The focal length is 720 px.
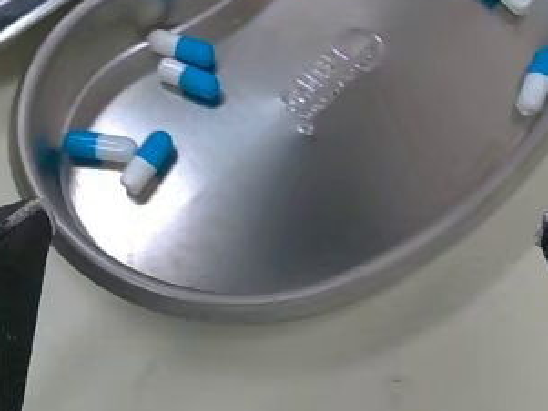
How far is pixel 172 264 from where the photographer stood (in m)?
0.186

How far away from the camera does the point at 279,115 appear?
0.692 feet

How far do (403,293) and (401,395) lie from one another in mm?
26

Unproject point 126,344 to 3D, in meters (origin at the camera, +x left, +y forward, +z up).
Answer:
(0.038, 0.184, -0.036)

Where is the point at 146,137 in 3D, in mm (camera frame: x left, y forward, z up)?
(36, 200, 19)

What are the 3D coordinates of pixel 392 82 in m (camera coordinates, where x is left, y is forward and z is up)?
(-0.035, 0.215, 0.037)

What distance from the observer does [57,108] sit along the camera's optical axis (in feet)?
0.641

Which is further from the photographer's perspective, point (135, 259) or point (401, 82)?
point (401, 82)

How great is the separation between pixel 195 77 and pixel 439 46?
7.6 cm

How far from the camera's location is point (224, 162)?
202mm

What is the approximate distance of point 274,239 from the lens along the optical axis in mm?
189

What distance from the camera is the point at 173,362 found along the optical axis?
7.11 inches

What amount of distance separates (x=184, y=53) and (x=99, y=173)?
0.146ft

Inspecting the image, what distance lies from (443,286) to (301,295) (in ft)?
0.144

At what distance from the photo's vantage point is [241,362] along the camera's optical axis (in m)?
0.180

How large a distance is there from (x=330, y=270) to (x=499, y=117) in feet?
0.226

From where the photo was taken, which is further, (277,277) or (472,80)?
(472,80)

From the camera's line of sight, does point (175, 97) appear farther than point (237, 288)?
Yes

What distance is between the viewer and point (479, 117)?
206 millimetres

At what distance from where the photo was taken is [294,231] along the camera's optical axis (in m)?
0.191
